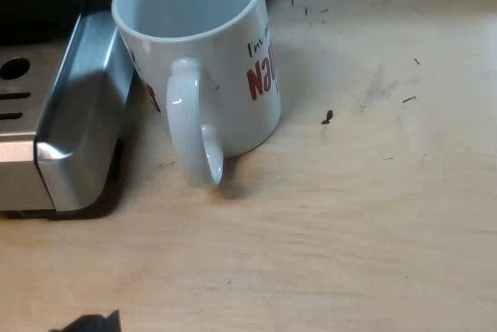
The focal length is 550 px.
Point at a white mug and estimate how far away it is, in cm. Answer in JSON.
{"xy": [204, 62], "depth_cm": 28.8}
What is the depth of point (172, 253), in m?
0.32
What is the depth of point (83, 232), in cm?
33.4
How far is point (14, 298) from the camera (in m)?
0.31
